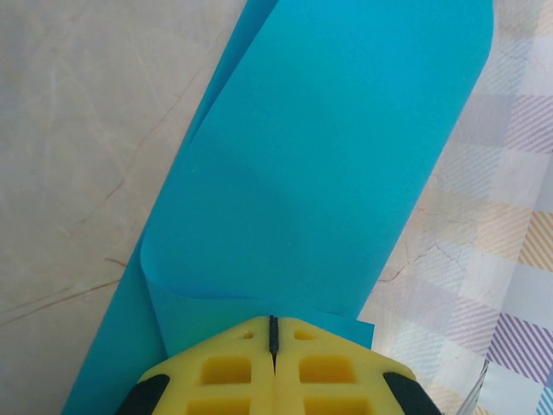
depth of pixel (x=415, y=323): 199 mm
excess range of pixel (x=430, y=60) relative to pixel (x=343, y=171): 23 mm
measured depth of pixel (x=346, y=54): 95 mm
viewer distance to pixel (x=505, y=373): 549 mm
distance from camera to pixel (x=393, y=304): 163 mm
